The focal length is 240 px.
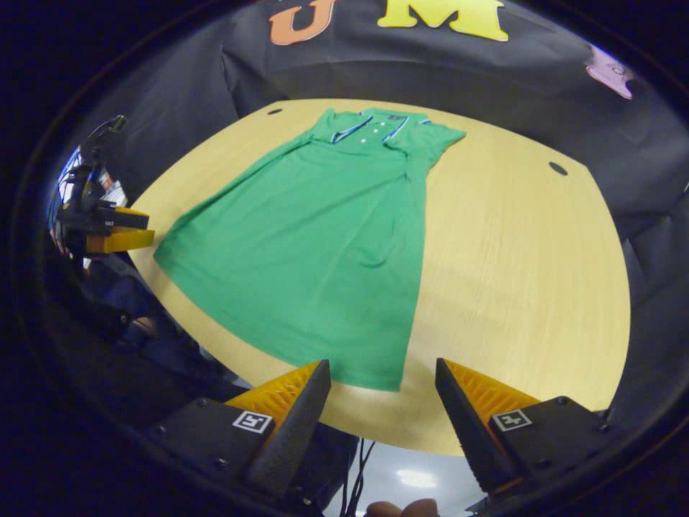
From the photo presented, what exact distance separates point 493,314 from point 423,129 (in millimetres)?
437

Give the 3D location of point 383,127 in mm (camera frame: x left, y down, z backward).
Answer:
(-72, -324, -420)

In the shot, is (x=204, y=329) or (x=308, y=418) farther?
(x=204, y=329)

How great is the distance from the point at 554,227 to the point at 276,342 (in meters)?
0.395

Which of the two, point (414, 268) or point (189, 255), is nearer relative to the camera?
point (414, 268)

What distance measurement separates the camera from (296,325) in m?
0.206

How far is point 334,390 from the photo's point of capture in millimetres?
169

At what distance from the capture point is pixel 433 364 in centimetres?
16.9

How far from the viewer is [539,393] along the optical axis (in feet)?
0.404

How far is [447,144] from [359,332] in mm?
402

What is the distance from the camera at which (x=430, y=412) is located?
0.144 metres

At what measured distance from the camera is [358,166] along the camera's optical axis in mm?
330

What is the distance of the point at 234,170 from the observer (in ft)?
1.258

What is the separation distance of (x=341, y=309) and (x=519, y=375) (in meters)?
0.191

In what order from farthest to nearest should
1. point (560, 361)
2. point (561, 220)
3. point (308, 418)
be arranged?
point (561, 220), point (560, 361), point (308, 418)

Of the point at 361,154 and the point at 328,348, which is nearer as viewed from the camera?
the point at 328,348

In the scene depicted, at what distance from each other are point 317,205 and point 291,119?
44.1 centimetres

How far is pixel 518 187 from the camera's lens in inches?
11.05

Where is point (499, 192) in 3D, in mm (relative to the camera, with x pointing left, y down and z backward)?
(-230, -118, -276)

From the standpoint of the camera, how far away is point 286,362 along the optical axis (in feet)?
0.620

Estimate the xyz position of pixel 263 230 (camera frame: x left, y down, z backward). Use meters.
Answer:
(0.103, -0.040, -0.277)

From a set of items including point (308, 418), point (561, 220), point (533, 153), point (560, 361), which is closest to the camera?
point (308, 418)

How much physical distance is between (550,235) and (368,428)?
343mm
